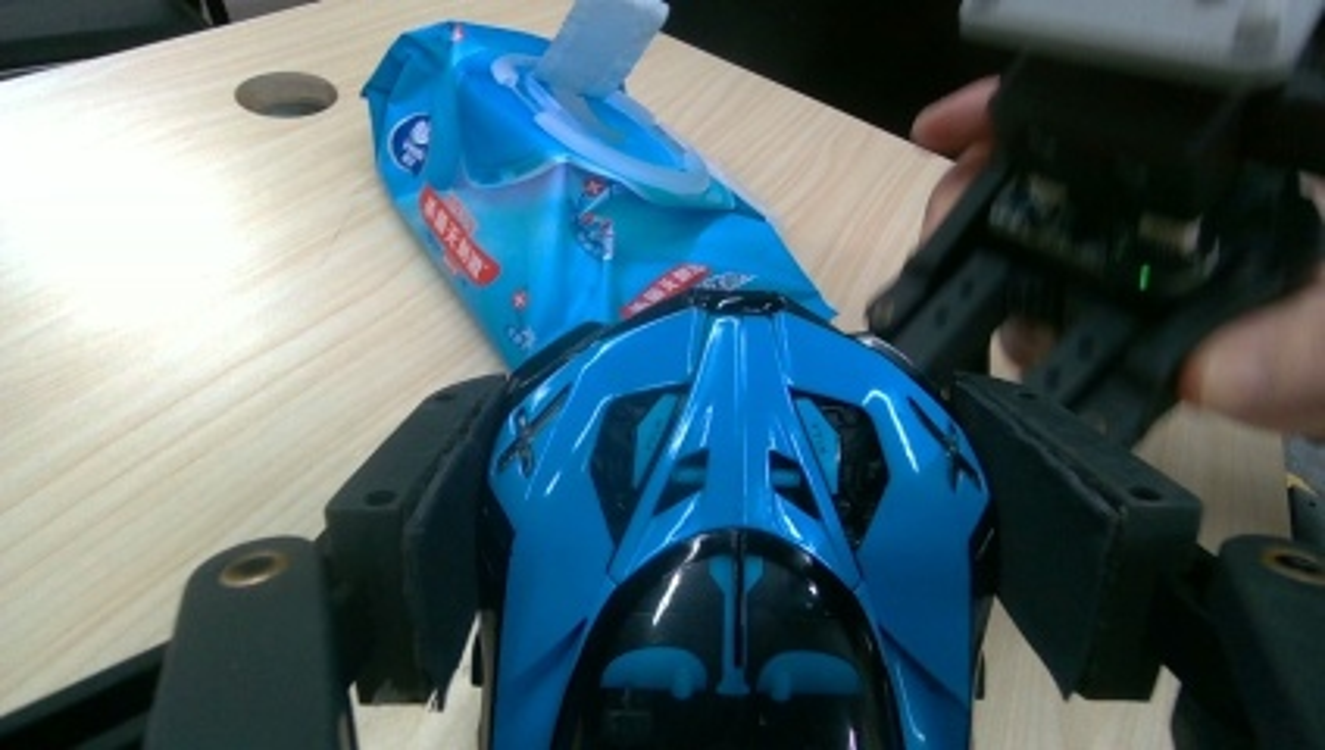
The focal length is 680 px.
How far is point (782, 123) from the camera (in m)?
0.440
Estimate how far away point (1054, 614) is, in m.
0.073
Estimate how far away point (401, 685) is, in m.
0.068
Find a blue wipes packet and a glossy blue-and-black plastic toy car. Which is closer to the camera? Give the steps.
Blue wipes packet: pixel (564, 201), depth ≈ 22.7 cm
Glossy blue-and-black plastic toy car: pixel (735, 529), depth ≈ 7.3 cm
Comparison: 7.3 < 22.7
Closer to the camera: glossy blue-and-black plastic toy car
